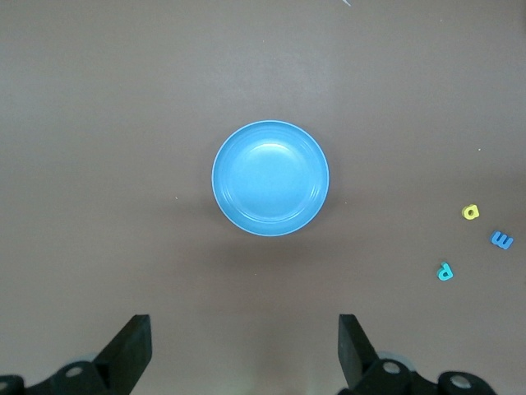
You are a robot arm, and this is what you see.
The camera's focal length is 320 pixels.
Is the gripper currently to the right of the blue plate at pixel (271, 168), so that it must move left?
no
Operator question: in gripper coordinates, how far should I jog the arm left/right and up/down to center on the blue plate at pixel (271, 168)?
20 mm to the right, 84 mm up
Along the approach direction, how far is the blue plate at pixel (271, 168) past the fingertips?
about 397 mm
